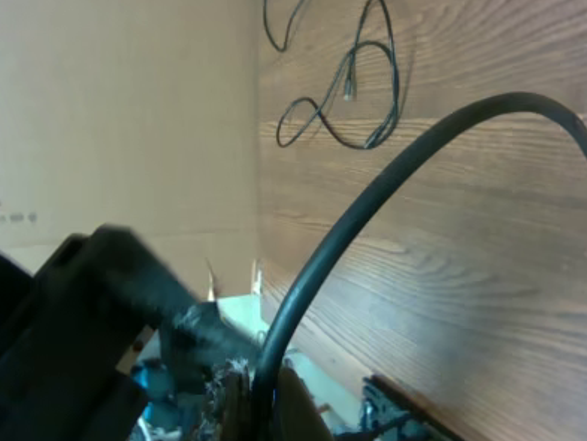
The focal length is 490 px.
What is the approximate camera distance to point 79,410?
18.0cm

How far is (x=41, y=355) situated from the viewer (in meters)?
0.165

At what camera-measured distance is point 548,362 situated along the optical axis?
1.536 feet

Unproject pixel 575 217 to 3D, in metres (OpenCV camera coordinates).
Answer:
(0.245, -0.003, 0.433)

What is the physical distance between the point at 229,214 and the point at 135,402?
0.814 m

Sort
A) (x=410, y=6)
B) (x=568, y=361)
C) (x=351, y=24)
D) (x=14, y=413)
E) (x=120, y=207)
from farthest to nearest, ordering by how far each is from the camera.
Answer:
1. (x=120, y=207)
2. (x=351, y=24)
3. (x=410, y=6)
4. (x=568, y=361)
5. (x=14, y=413)

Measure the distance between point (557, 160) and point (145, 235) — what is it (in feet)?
2.353

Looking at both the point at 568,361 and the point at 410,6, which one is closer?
the point at 568,361

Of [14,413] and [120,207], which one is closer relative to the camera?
[14,413]

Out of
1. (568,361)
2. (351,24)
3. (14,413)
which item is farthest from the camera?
(351,24)

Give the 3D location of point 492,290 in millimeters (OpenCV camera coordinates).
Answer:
(207, 73, 517)

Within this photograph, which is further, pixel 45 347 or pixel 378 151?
pixel 378 151

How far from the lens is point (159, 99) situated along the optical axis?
0.898m

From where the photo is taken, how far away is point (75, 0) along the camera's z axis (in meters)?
0.804

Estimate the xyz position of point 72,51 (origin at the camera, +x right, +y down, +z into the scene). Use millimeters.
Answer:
(-384, -293, 815)

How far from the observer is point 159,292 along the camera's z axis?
0.169 meters

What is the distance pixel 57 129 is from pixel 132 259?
2.484 ft

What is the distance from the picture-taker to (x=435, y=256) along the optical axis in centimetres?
58.5

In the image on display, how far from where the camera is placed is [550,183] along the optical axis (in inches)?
17.73

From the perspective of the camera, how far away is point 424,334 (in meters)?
0.612

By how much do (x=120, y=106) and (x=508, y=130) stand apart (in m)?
0.663

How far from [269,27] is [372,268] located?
0.511 meters

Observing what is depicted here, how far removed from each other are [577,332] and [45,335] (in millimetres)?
440
